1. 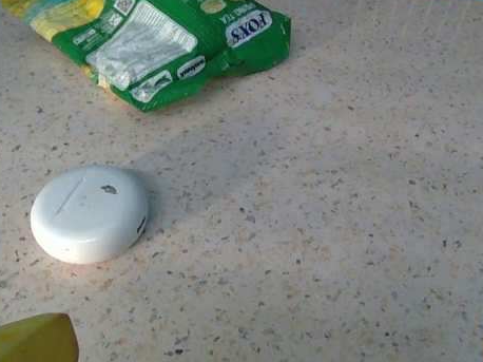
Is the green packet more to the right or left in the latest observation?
Left.

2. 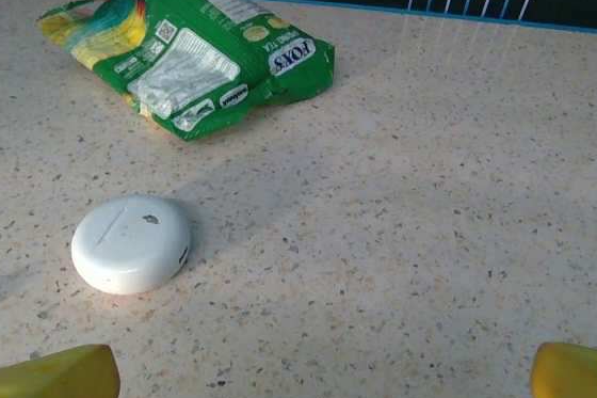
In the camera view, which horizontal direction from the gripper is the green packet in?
Left.

